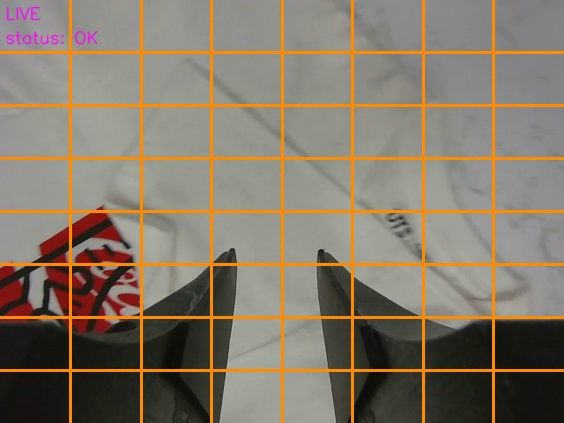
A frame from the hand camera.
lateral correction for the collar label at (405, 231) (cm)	right by 9.2
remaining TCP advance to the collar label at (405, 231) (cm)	6.8
